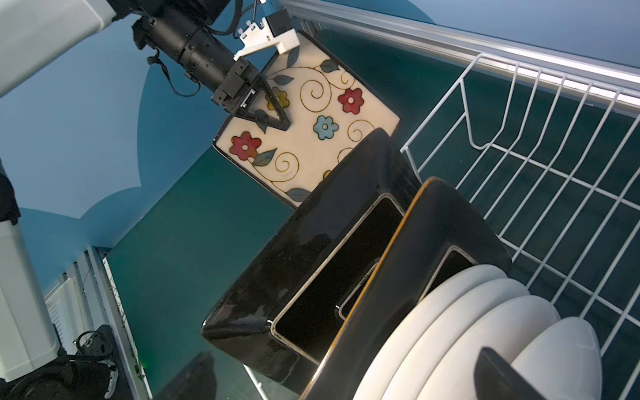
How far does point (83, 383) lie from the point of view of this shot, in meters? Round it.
0.45
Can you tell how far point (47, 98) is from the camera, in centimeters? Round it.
55
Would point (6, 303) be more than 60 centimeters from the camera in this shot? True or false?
false
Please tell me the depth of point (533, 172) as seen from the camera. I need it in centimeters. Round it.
37
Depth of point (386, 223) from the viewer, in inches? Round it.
10
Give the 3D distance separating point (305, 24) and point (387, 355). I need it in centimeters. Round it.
73
